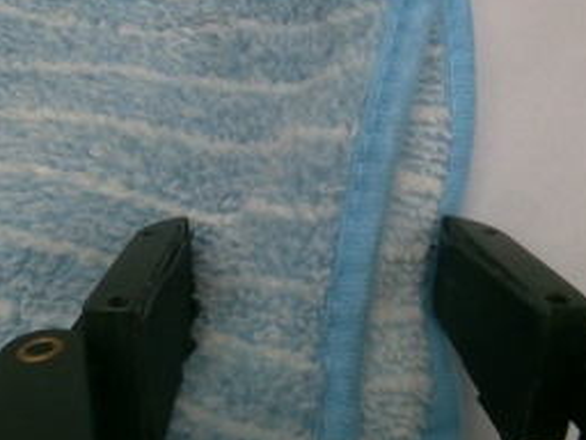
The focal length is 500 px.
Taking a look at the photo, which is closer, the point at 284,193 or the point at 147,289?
the point at 147,289

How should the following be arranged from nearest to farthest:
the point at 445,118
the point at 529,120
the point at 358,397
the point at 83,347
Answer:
the point at 83,347
the point at 358,397
the point at 445,118
the point at 529,120

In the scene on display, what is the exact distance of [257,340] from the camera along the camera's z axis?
0.09 m

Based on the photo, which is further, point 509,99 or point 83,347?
point 509,99

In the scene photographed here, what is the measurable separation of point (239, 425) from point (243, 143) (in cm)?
5.5

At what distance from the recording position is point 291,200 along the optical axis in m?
0.10

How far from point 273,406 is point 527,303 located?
0.145 feet

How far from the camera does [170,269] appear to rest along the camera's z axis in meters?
0.08

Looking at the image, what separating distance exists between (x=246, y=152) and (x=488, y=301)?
54 mm

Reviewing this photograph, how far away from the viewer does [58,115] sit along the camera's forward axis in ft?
0.37

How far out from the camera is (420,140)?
10.3cm

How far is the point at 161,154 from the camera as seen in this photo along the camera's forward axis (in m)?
0.11

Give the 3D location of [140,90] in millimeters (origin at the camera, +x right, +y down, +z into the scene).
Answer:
(-36, -30, 115)

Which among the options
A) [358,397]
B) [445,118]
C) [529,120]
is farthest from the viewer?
[529,120]

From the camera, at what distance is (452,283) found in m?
0.09

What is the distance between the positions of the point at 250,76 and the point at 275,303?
0.05m

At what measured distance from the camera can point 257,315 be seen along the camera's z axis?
9.2 cm

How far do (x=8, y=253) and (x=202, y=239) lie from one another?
4.1cm

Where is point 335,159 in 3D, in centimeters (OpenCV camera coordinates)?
(0.8, -1.2, 9.6)

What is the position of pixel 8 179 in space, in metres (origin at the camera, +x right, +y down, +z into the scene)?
(-0.063, -0.009, 0.105)

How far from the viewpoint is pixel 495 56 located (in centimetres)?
13.4

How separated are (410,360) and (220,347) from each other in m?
0.03
